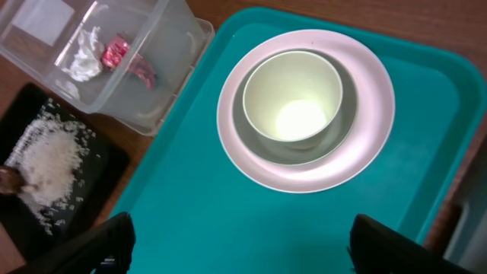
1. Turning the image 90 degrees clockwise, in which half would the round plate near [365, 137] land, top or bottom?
bottom
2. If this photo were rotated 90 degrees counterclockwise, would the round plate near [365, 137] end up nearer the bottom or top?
top
